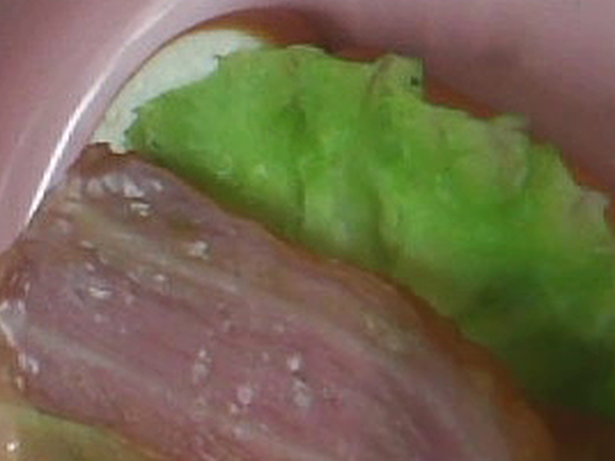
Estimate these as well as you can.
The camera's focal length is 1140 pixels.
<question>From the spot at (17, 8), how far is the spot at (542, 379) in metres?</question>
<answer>0.113 m</answer>
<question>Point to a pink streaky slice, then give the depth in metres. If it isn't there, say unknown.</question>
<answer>(271, 409), 0.177 m</answer>
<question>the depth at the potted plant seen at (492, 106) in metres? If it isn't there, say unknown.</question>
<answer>unknown</answer>
